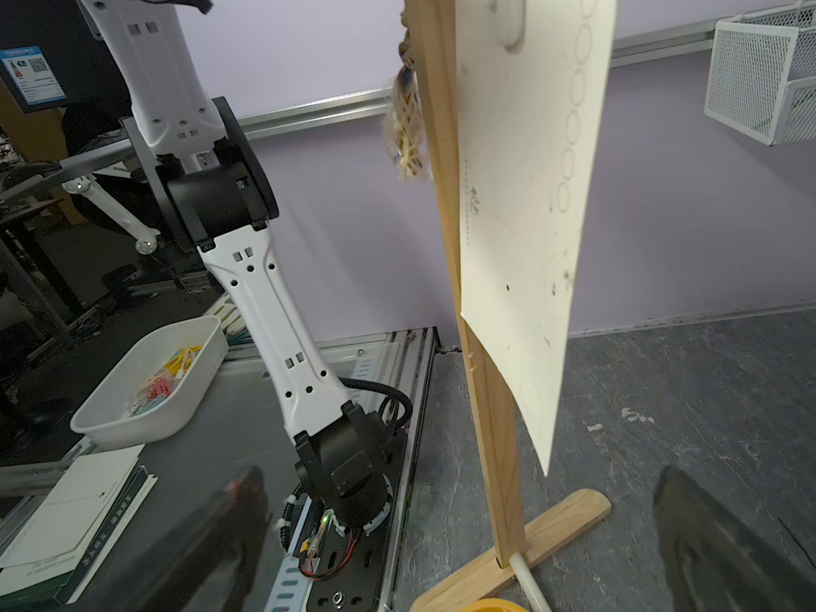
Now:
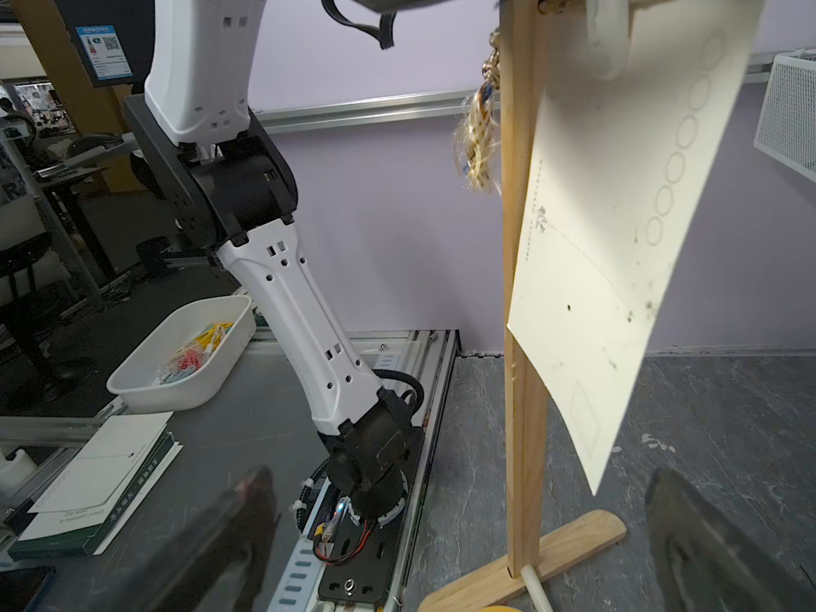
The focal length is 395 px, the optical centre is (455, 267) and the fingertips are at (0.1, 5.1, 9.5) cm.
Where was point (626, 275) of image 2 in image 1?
[547, 246]
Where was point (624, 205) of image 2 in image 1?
[538, 174]
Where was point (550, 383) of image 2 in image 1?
[502, 368]
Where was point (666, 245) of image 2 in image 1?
[573, 210]
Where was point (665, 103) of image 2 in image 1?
[558, 61]
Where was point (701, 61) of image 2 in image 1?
[582, 10]
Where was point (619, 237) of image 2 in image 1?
[538, 209]
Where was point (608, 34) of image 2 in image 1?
out of view
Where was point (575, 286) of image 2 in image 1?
[510, 265]
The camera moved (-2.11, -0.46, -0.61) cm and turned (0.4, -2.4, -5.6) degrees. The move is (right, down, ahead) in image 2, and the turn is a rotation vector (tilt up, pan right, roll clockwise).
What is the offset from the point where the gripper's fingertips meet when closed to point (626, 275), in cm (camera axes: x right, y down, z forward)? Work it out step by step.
In image 1: (547, 246)
Lens distortion: small
Corrected for the turn = (547, 246) rotated by (-0.4, 2.4, 5.6) degrees = (566, 259)
Shift in x = 566 - 626 = -60 px
Pixels from centre = 566 - 455 = 111 px
Depth = (focal length * move right - pixels from centre * move ahead) / shift = (395 * (-2.11) - 111 * (-0.61)) / (-60) = (-833.45 - (-67.71)) / (-60) = -765.74 / (-60) = 12.8 cm
Right of the camera = (x - centre x) * depth / focal length = (626 - 455) * 12.8 / 395 = 5.5 cm
Down from the camera = (y - centre y) * depth / focal length = (275 - 267) * 12.8 / 395 = 0.3 cm
From the fingertips = (right, down, depth) - fingertips = (5.5, 0.3, 12.8) - (0.1, 5.1, 9.5) = (5.4, -4.8, 3.3) cm
Is that point where the fingertips would close? no
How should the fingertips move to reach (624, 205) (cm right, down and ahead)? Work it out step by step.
In image 1: (538, 174)
Lens distortion: small
Corrected for the turn = (538, 174) rotated by (-0.4, 2.4, 5.6) degrees = (564, 185)
Shift in x = 564 - 624 = -60 px
Pixels from centre = 564 - 455 = 109 px
Depth = (focal length * move right - pixels from centre * move ahead) / shift = (395 * (-2.11) - 109 * (-0.61)) / (-60) = (-833.45 - (-66.49)) / (-60) = -766.96 / (-60) = 12.8 cm
Right of the camera = (x - centre x) * depth / focal length = (624 - 455) * 12.8 / 395 = 5.5 cm
Down from the camera = (y - centre y) * depth / focal length = (205 - 267) * 12.8 / 395 = -2.0 cm
From the fingertips = (right, down, depth) - fingertips = (5.5, -2.0, 12.8) - (0.1, 5.1, 9.5) = (5.4, -7.1, 3.3) cm
Is that point where the fingertips would close? no
